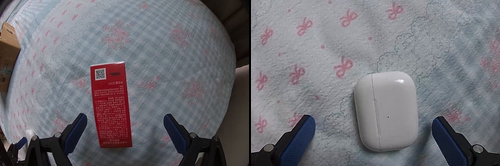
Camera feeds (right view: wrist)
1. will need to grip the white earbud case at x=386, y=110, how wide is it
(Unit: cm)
4.2 centimeters
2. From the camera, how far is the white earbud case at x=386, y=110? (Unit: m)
0.097 meters
